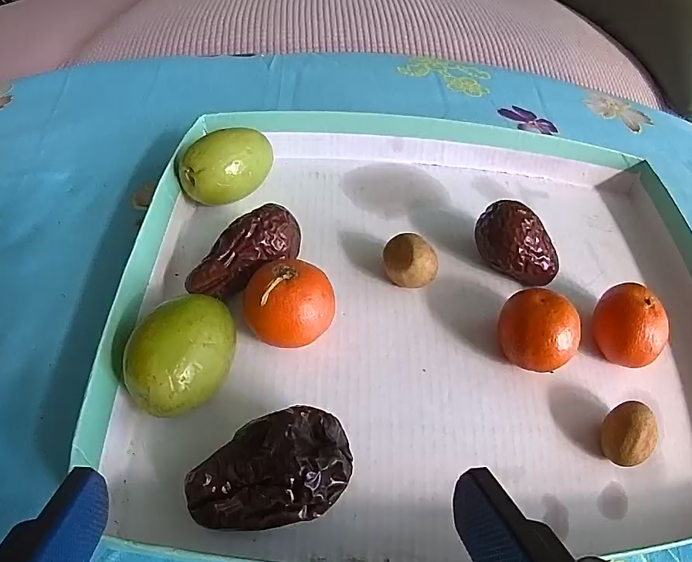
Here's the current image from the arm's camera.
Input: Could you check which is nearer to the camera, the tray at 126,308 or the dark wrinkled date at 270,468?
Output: dark wrinkled date
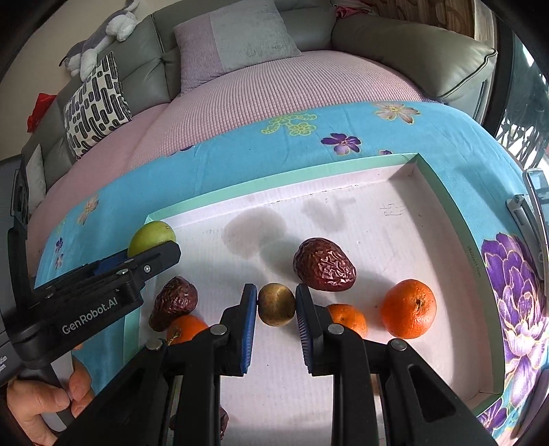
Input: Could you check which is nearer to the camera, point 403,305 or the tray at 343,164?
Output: point 403,305
